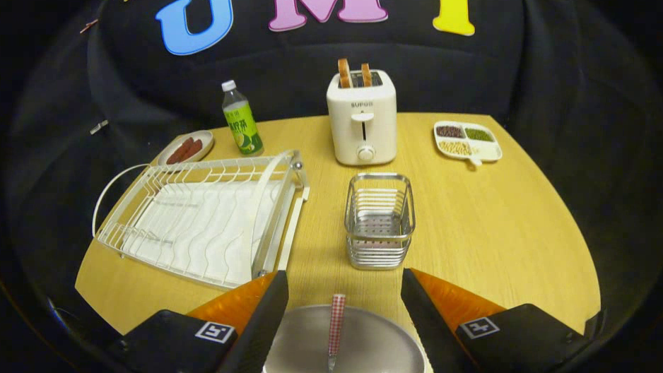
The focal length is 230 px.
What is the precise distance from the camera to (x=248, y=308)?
3.69 inches

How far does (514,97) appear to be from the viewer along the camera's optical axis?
24.40 inches

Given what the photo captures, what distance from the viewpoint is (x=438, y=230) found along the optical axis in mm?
307

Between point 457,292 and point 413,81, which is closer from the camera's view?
point 457,292

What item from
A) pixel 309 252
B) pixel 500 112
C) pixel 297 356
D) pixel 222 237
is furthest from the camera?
pixel 500 112

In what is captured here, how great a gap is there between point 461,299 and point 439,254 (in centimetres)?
21.0

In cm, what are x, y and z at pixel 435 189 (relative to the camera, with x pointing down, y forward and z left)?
(0.6, 37.0, -17.7)

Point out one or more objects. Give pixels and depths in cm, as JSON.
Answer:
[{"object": "spoon", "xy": [333, 352], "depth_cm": 18.8}, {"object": "basket", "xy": [379, 222], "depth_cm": 32.6}]

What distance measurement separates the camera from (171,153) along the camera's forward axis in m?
0.597

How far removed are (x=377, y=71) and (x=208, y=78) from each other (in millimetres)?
545

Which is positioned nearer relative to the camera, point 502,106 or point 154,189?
point 154,189

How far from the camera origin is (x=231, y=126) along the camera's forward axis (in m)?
0.460

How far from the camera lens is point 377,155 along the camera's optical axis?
0.416 metres

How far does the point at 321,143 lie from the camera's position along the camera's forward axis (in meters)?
0.527

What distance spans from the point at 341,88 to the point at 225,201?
322mm

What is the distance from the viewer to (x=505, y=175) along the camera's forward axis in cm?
36.3

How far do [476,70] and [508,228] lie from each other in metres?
0.636

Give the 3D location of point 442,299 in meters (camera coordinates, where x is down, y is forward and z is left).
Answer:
(0.066, 0.094, -0.055)
